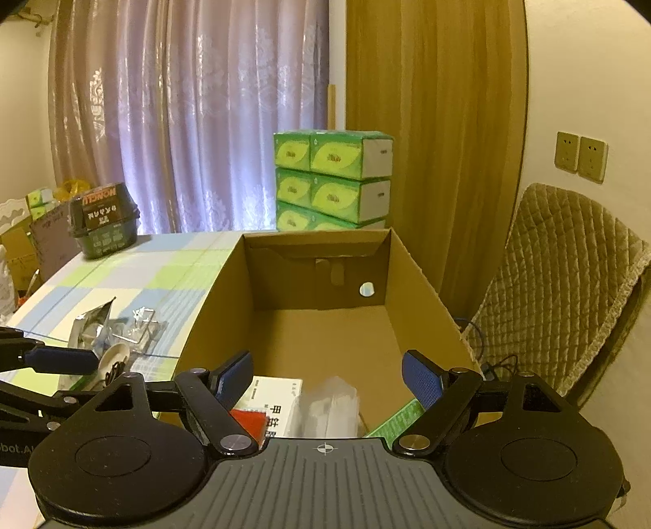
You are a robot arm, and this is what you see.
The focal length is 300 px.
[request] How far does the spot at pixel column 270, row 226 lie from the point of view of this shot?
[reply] Around 64.7 in.
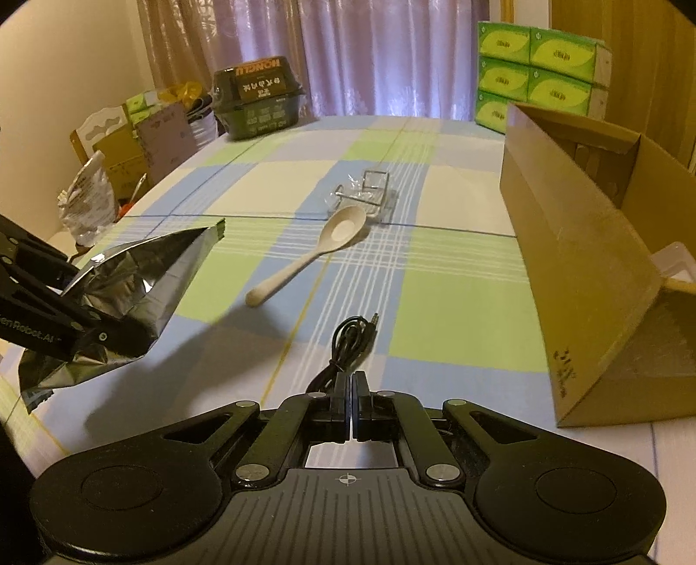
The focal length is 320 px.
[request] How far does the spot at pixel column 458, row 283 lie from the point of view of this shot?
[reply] Around 11.0 in.
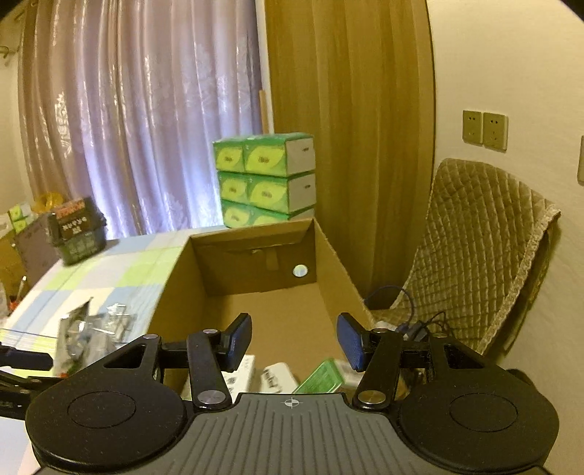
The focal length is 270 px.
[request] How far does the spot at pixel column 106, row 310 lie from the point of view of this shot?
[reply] Around 18.4 in.
